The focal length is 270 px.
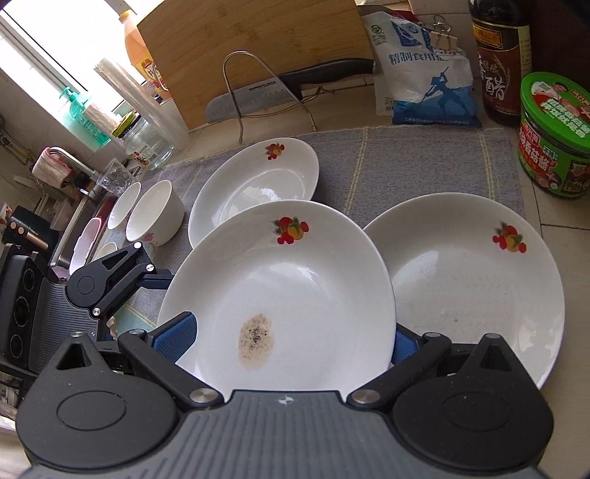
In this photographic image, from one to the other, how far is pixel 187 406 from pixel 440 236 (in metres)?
0.216

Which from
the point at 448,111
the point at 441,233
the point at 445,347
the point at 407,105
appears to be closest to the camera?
the point at 445,347

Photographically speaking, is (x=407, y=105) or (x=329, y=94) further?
(x=329, y=94)

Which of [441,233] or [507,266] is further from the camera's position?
[441,233]

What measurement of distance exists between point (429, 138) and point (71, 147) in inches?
48.27

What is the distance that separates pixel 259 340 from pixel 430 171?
22.4 cm

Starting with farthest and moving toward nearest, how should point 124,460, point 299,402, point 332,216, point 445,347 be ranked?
point 332,216, point 445,347, point 299,402, point 124,460

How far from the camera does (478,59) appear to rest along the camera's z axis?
18.6 centimetres

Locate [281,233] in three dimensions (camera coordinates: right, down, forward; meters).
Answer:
(-0.002, -0.011, 0.169)

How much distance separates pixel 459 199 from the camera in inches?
7.09

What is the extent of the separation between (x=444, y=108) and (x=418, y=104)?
3.1 cm

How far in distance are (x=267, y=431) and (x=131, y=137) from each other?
667mm

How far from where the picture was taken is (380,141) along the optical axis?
0.961ft

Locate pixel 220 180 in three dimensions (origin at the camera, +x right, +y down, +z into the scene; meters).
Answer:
(-0.089, -0.097, 0.369)

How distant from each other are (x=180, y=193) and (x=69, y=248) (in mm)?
929

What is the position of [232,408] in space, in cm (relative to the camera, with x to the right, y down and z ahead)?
(-1.1, 3.4, 5.3)

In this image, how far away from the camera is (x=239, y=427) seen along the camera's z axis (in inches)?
1.84

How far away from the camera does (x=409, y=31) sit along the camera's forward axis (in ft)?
0.712

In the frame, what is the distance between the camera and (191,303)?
18.8 centimetres

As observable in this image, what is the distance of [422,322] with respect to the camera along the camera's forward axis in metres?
0.182

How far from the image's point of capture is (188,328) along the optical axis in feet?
0.410

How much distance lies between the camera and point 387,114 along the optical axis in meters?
0.315

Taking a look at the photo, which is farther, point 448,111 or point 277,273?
point 448,111
